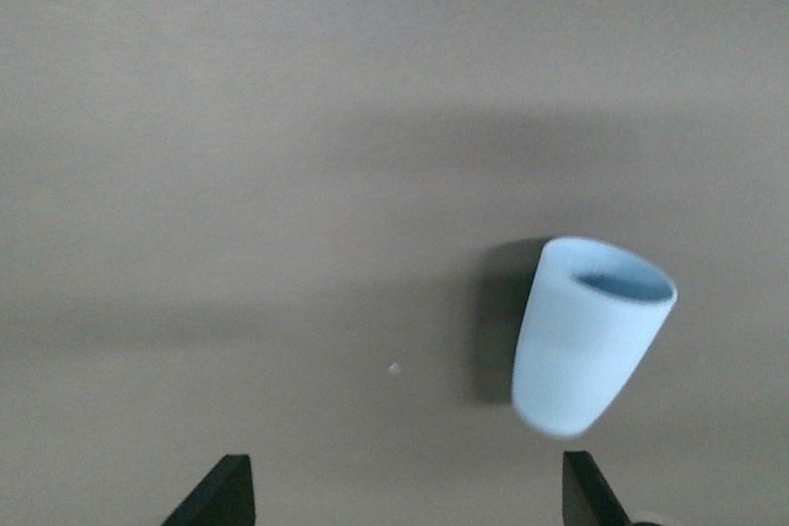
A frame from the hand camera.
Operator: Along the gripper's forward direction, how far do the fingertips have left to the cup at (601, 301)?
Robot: About 12.4 cm, forward only.
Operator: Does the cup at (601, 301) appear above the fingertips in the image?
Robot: Yes.
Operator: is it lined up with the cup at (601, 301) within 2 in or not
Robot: No.
